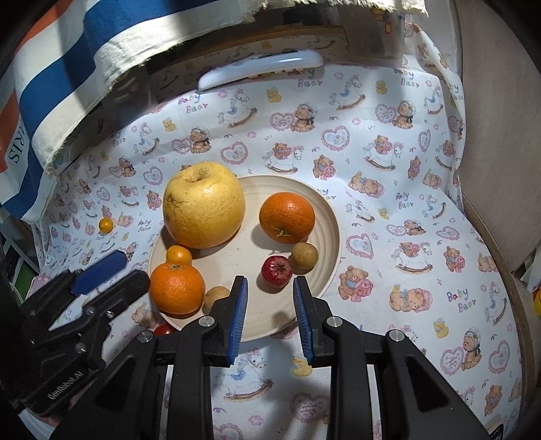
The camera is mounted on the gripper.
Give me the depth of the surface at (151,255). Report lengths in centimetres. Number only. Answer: 19.8
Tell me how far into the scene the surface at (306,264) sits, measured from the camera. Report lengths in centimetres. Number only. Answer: 17.0
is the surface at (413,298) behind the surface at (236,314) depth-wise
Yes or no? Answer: Yes
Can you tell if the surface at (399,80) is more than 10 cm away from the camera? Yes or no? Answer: Yes
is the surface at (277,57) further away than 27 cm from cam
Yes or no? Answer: No
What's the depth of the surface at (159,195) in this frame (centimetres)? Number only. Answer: 29.5
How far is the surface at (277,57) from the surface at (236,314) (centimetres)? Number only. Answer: 22.6
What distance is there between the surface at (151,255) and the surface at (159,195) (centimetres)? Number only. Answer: 13.6
